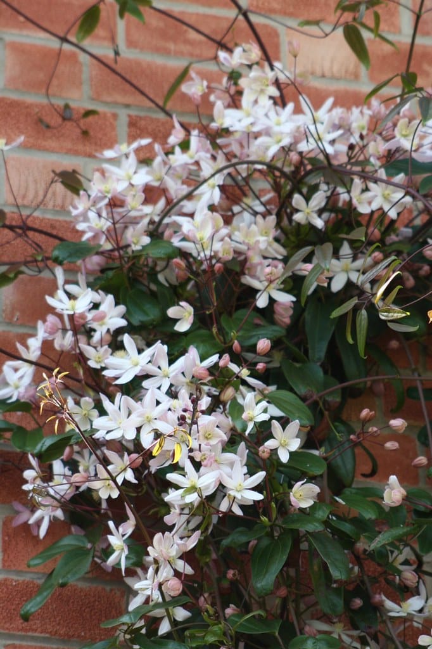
How far away from the viewer does the white flower at (284, 439) sit?

approximately 162 centimeters

What's the 3D distance the red brick at (192, 40) to the dark green leaf at (318, 327)?

approximately 55 centimeters

Give me the direct distance from the green leaf at (144, 611) to the white flower at (284, 439).

approximately 25 centimeters

